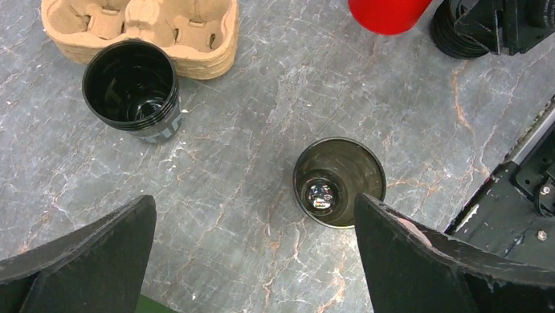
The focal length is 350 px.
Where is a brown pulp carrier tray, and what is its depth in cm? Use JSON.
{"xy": [104, 9], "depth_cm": 42.6}
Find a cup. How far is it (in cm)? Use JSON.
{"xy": [130, 81], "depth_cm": 38.5}
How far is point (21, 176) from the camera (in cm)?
41.3
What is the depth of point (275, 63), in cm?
46.2
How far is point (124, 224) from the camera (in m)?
0.113
